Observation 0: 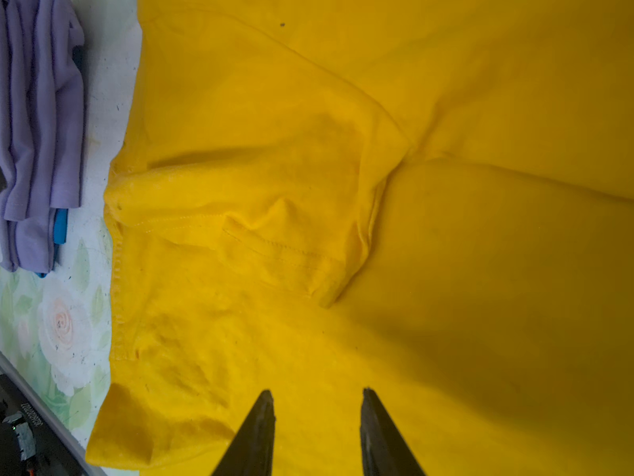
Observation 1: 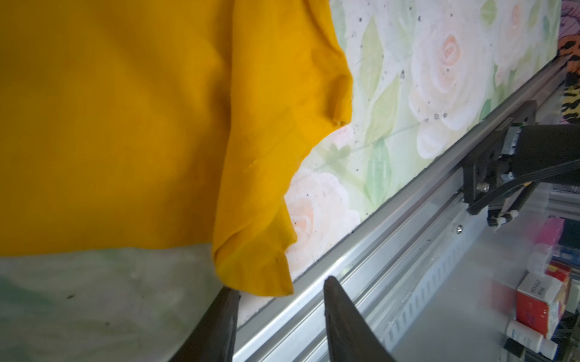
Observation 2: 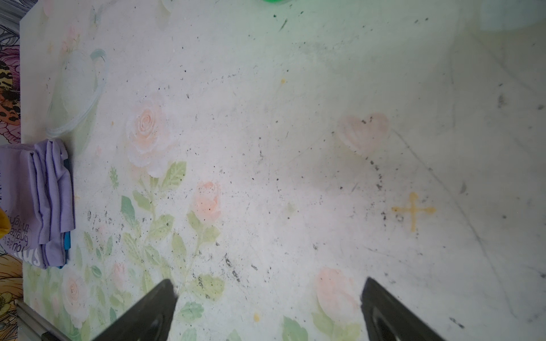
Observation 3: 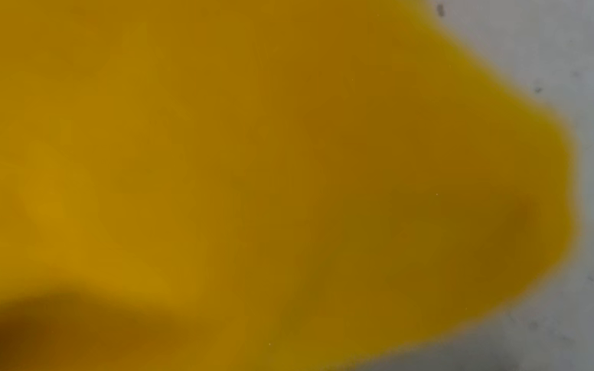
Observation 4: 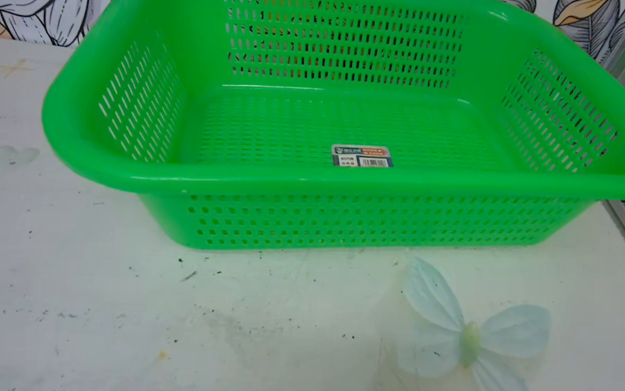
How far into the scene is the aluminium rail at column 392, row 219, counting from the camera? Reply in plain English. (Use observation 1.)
Depth: 16.9 centimeters.

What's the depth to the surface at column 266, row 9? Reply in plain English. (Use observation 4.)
Somewhere near 35.7 centimeters.

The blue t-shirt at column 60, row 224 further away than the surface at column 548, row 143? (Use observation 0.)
yes

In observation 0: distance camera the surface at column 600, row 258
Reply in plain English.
Around 9.4 centimeters.

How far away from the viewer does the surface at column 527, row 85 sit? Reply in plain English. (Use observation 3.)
Estimated at 9.5 centimeters.

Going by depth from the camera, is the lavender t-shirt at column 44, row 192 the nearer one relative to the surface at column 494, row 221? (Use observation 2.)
no

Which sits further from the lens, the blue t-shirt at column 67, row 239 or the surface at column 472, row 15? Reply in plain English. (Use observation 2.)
Probably the blue t-shirt at column 67, row 239.

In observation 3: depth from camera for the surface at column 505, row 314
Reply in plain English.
The camera is 10.4 centimeters from the surface at column 505, row 314.

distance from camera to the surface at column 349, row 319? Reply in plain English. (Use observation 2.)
Approximately 16.0 centimeters.

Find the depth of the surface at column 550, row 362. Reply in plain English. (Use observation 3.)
Maybe 10.5 centimeters.

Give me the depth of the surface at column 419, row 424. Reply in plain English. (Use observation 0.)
11.8 centimeters or so.

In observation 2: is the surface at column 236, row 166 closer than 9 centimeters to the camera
no

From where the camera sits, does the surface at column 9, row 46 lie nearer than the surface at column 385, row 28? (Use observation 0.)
no

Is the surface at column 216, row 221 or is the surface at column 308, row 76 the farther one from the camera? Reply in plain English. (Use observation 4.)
Farther: the surface at column 308, row 76

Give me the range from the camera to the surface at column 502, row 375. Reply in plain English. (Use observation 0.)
I'd estimate 10.5 centimeters.

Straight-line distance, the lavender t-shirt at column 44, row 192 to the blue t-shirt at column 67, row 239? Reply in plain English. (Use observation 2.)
About 9.4 centimeters apart.

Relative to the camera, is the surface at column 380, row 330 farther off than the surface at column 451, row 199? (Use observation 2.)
no

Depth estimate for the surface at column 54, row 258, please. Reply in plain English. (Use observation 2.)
36.7 centimeters.

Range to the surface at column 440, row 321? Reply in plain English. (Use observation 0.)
Approximately 11.5 centimeters.

